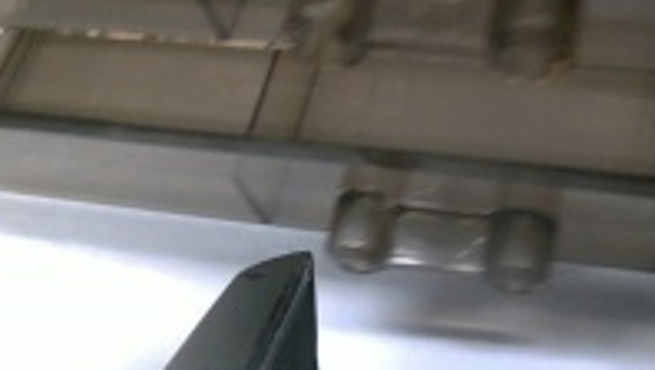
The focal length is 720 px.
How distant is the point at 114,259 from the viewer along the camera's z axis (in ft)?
0.484

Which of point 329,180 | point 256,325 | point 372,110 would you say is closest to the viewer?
point 256,325

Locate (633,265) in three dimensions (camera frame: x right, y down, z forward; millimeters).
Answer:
(53, 14, 117)

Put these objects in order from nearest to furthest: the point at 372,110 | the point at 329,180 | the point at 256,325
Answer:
the point at 256,325 → the point at 329,180 → the point at 372,110

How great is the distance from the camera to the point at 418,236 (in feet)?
0.341

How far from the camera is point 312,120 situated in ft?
0.476

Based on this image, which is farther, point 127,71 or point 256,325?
point 127,71

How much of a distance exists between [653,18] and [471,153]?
5.0 centimetres

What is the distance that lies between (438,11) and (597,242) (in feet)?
0.159

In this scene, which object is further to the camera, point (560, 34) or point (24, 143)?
point (24, 143)

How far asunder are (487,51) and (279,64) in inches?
2.91

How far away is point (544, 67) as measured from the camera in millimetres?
84

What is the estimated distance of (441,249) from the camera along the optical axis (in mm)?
109

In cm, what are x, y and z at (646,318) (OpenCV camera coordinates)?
(5.4, 2.2, 11.4)

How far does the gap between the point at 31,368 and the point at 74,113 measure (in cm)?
5.2

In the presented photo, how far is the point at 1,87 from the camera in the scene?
0.544 ft

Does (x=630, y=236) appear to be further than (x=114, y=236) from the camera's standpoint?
No

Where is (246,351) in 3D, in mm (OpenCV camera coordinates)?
(-8, 17, 72)

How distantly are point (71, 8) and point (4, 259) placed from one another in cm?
6.0

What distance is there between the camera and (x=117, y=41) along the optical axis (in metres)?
0.166

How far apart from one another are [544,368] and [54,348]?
9.1cm

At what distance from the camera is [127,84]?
0.161m

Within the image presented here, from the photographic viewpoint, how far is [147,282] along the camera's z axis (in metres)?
0.143
